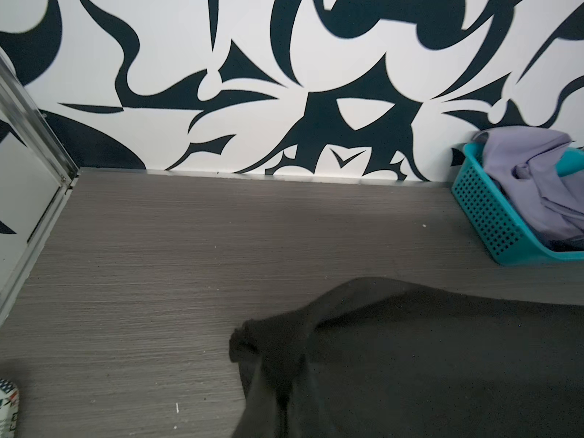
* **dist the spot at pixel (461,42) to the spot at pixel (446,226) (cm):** 33.0
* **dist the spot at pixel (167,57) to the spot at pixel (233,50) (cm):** 10.5
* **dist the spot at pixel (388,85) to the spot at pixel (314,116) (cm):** 14.2
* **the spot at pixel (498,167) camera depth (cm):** 55.2
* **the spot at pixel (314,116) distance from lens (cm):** 48.4
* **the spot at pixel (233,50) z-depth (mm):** 374
